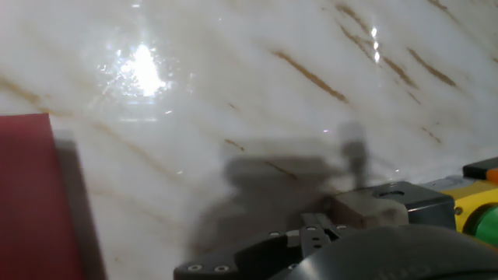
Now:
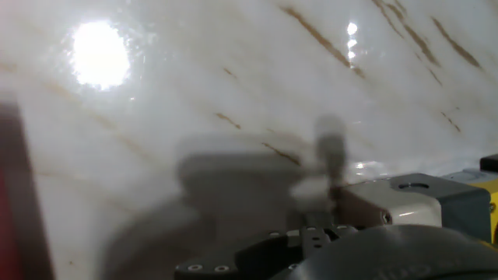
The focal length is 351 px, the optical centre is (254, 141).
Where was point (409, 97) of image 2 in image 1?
[390, 117]
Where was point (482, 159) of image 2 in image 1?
[464, 167]
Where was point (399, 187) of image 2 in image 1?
[379, 194]
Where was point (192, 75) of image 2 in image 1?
[204, 111]
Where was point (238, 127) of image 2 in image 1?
[242, 149]
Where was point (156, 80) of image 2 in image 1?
[176, 116]
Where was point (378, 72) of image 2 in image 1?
[361, 97]
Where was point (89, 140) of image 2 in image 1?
[127, 165]
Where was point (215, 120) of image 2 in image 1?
[223, 145]
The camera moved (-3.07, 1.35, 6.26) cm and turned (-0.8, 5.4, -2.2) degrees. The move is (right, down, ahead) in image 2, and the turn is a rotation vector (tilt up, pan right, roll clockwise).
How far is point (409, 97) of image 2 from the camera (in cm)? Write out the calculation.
Match in image 1: (390, 117)
Lens distortion: small
With the camera's turn undone = (390, 117) rotated by (0.8, -5.4, 2.2) degrees = (354, 117)
Disparity in x = 354 - 409 = -55 px
Pixels from centre = 354 - 254 = 100 px
Depth = (focal length * move right - pixels from centre * move ahead) / disparity = (351 * (-3.07) - 100 * 6.26) / (-55) = (-1077.57 - 626) / (-55) = -1703.57 / (-55) = 31.0 cm
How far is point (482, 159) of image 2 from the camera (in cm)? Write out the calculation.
Match in image 1: (464, 167)
Lens distortion: small
With the camera's turn undone = (464, 167) rotated by (0.8, -5.4, 2.2) degrees = (420, 168)
Disparity in x = 420 - 482 = -62 px
Pixels from centre = 420 - 254 = 166 px
Depth = (focal length * move right - pixels from centre * move ahead) / disparity = (351 * (-3.07) - 166 * 6.26) / (-62) = (-1077.57 - 1039.16) / (-62) = -2116.73 / (-62) = 34.1 cm
